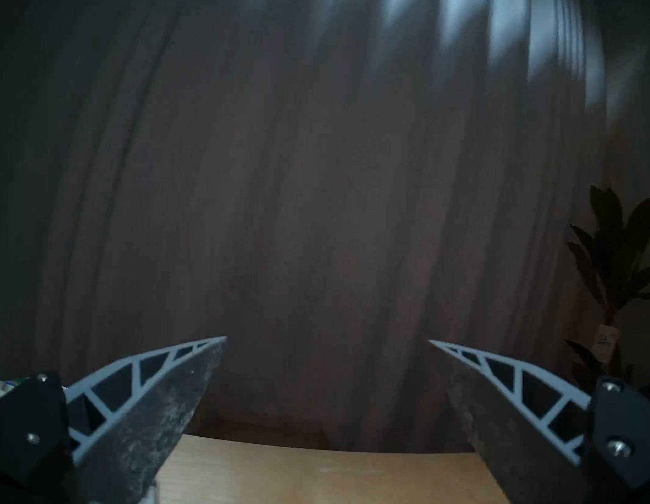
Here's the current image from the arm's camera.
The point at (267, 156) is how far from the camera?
906 millimetres.
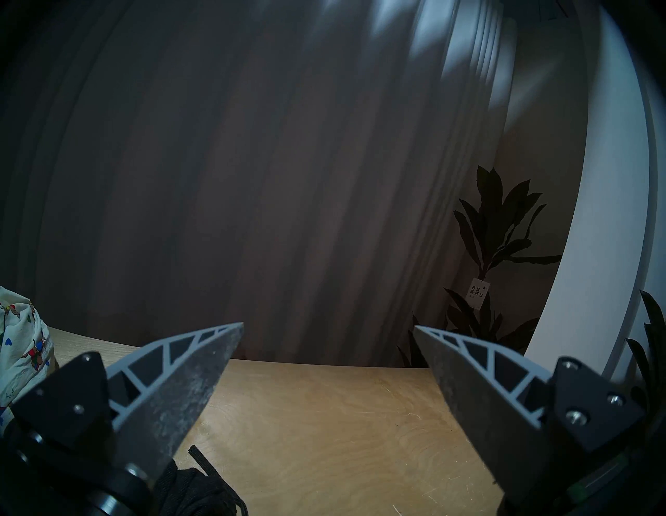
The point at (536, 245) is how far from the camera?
1140 millimetres.
